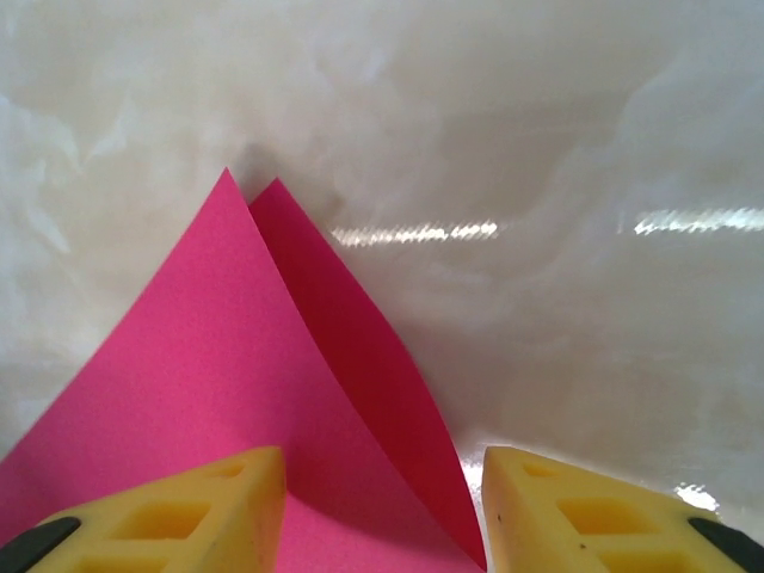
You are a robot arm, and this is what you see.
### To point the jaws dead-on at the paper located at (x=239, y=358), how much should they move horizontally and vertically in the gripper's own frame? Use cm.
Left: 3.4 cm, then up: 1.0 cm

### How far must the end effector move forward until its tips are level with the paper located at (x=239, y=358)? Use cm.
2.4 cm

